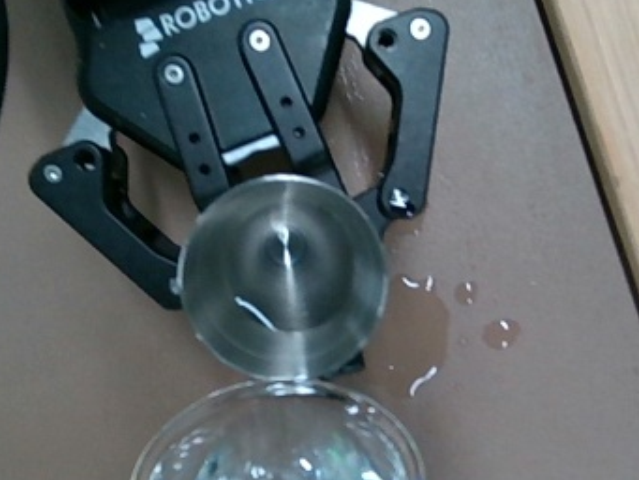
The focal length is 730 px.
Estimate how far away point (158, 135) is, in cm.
17.6
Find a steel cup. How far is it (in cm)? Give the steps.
Location: (283, 270)
Edge pixels: (191, 231), (377, 324)
Span in the image = √((377 - 191)² + (324 - 231)²) = 208 px
Real span ≈ 4.7 cm
Depth = focal length × real span / span in the image = 730 × 4.7 / 208 = 16.5 cm
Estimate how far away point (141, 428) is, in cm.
31.0
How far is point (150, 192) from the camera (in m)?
0.297
